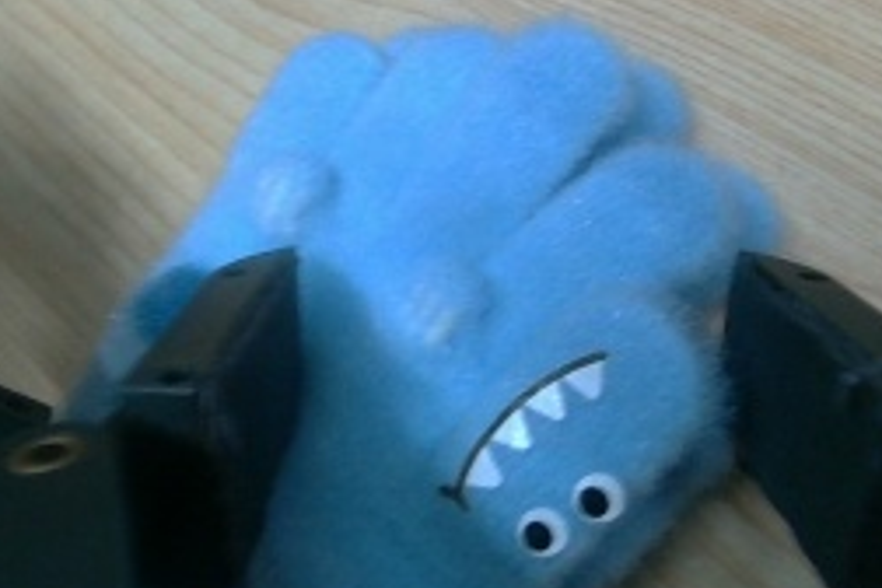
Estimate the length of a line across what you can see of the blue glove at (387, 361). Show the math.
Physical span ≈ 7.2 cm
Edge pixels: (191, 230), (657, 541)
Apparent span = √((657 - 191)² + (541 - 230)²) = 560 px
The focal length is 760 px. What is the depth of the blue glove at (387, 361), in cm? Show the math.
Depth = focal length × physical span / apparent span = 760 × 7.2 / 560 = 9.8 cm
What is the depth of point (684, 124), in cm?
12.1
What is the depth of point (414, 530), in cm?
8.6
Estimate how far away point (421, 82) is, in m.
0.117
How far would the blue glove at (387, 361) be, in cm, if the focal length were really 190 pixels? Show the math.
Depth = focal length × physical span / apparent span = 190 × 7.2 / 560 = 2.4 cm
